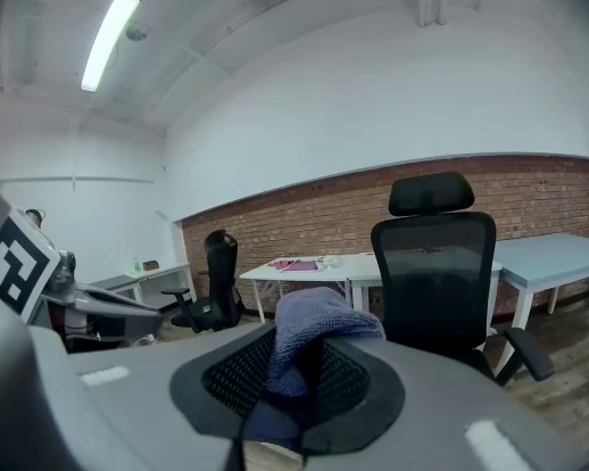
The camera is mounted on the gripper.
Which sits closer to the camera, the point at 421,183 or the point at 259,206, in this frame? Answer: I'd say the point at 421,183.
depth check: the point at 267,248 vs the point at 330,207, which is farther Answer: The point at 267,248 lies farther out.
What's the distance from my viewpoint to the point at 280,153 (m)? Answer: Around 1.46 m.
